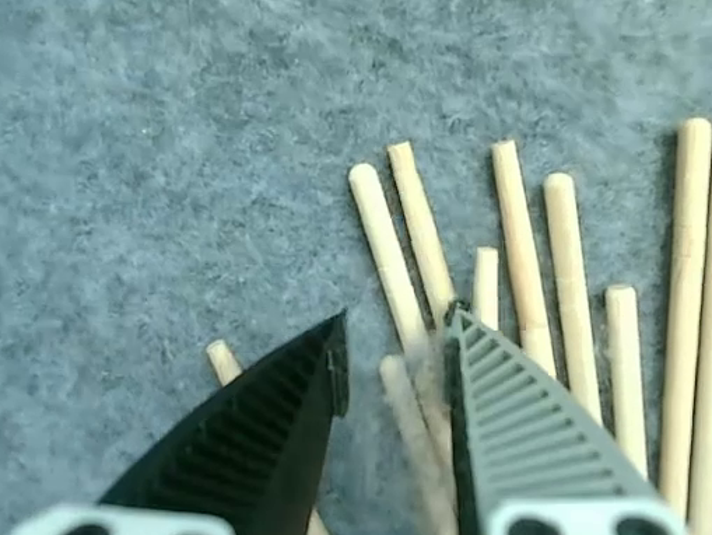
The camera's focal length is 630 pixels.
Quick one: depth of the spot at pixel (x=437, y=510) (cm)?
Approximately 14.0 centimetres.
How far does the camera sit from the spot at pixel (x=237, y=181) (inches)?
Close to 5.0 inches.
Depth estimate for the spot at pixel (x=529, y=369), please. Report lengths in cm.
Around 10.7 centimetres.
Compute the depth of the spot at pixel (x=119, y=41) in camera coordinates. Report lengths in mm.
It's roughly 119 millimetres from the lens.
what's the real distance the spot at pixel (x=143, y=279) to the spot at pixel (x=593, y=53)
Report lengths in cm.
Around 10.0 centimetres, point to point.
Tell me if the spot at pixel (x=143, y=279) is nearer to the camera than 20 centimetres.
Yes.
